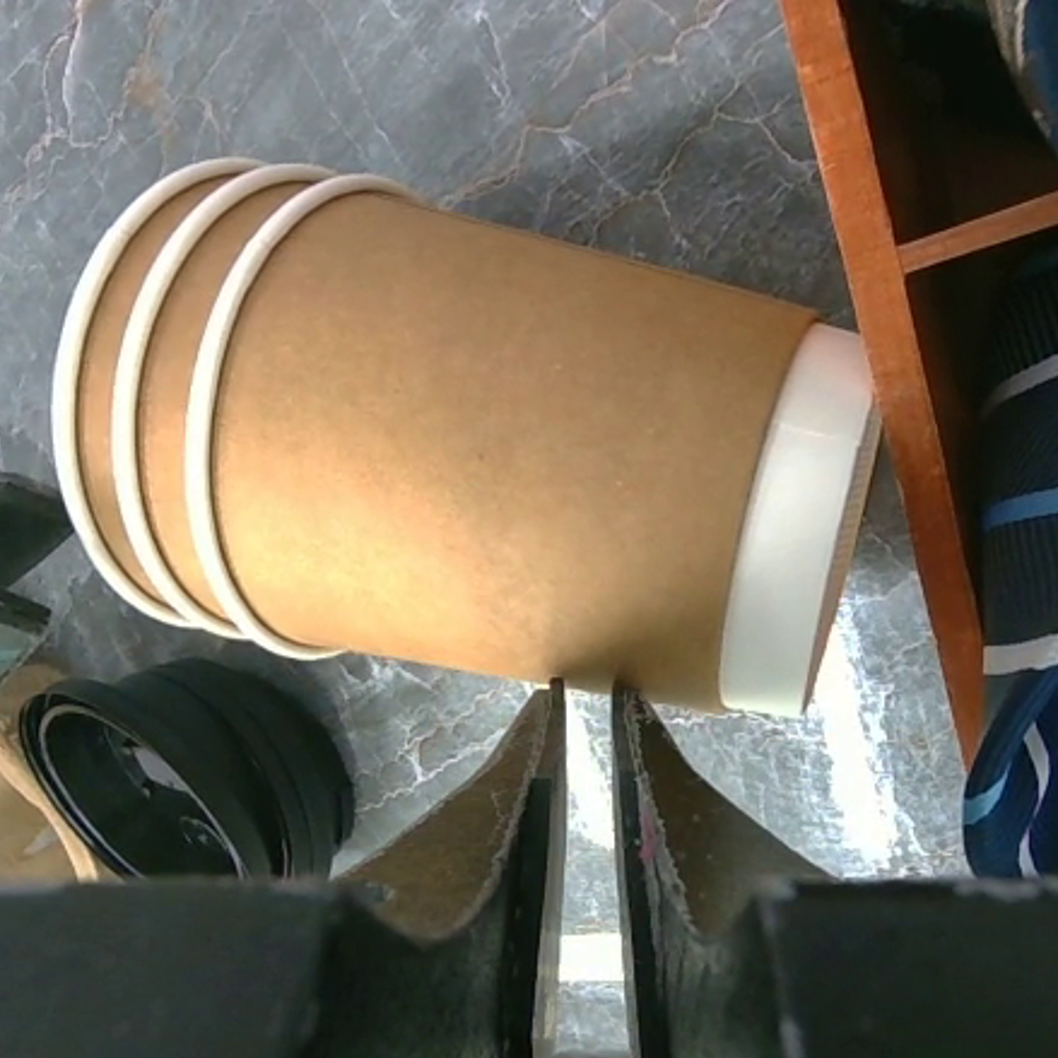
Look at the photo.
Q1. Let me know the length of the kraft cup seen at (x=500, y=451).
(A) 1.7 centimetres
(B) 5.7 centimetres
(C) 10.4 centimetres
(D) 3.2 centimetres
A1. (C) 10.4 centimetres

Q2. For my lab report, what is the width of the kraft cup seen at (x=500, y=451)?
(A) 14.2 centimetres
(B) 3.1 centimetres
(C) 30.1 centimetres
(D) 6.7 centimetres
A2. (D) 6.7 centimetres

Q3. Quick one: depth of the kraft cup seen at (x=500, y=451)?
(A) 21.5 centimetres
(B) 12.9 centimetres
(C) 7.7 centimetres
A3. (B) 12.9 centimetres

